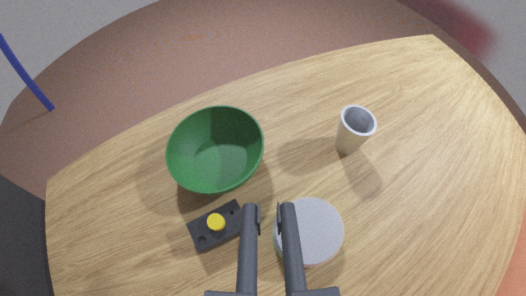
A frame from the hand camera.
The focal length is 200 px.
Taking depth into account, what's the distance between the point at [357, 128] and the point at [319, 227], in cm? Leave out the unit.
16.4
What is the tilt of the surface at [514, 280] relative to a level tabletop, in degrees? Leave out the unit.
90
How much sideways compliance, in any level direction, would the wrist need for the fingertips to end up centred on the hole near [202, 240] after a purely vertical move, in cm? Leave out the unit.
8.0
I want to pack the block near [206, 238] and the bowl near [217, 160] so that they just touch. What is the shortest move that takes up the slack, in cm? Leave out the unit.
1.0
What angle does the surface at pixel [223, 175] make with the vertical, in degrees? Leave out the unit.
90
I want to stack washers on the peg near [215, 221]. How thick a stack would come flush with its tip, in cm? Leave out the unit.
0.9
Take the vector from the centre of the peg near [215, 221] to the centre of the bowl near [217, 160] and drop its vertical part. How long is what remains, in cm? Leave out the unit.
9.9
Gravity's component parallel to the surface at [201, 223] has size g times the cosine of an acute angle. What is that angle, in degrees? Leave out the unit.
90
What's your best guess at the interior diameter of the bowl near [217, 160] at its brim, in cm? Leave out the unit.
13.1
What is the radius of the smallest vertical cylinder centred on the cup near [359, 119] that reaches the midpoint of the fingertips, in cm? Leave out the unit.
18.1
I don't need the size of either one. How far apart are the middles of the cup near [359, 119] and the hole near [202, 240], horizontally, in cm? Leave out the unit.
24.9
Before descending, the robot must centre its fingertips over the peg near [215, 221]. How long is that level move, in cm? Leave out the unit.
6.2
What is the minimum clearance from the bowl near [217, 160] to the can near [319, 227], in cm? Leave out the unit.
5.3
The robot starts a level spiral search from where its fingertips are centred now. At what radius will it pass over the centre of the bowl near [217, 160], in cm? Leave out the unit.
13.1
